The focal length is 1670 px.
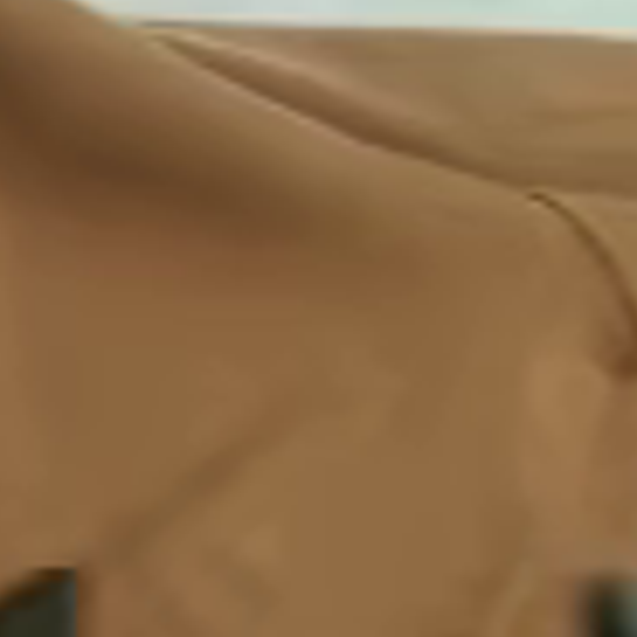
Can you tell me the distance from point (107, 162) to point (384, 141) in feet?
0.195

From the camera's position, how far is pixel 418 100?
1.065ft

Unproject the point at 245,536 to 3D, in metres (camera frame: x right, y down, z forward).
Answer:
(-0.014, 0.041, 0.309)

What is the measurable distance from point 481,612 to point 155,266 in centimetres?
9.9

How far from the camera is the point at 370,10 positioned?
321mm

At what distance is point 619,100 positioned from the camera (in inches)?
13.59

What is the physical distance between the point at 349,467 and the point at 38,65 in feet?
0.319

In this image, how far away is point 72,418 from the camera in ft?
0.965

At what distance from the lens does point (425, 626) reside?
32.8 centimetres

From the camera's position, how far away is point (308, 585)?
315mm

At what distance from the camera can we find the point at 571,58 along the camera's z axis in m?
0.339

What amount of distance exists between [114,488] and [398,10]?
0.107 meters

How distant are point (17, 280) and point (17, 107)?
3.0cm

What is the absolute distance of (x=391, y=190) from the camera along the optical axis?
12.41 inches

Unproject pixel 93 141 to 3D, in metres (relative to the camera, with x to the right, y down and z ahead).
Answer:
(-0.039, -0.030, 0.287)

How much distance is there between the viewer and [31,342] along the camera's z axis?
0.290 metres

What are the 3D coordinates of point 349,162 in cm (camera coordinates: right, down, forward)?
(0.6, -2.9, 31.0)

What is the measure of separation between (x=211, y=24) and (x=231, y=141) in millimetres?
24
